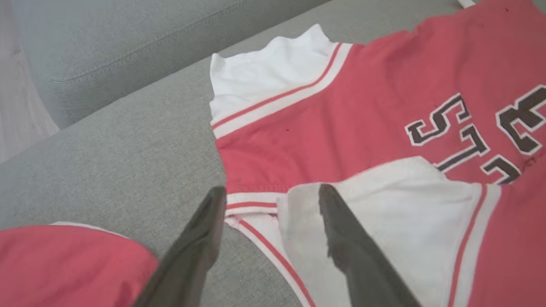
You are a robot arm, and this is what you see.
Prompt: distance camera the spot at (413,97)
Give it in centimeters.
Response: Maybe 22.1 cm.

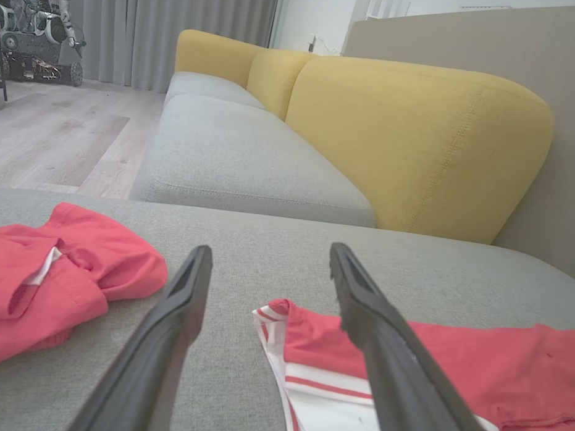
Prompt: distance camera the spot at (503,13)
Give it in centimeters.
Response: Maybe 90.2 cm.

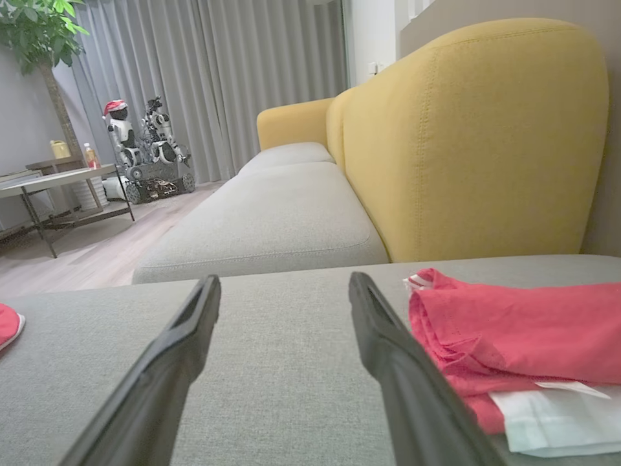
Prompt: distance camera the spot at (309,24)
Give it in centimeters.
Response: Maybe 332.0 cm.

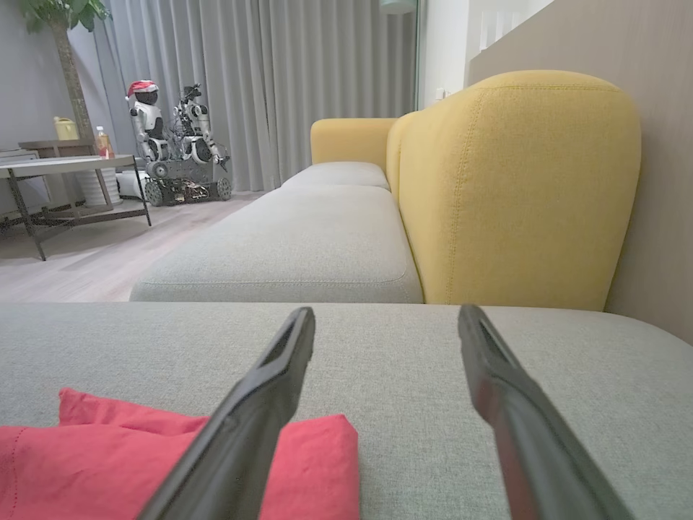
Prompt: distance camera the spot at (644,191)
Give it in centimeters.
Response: Maybe 52.5 cm.

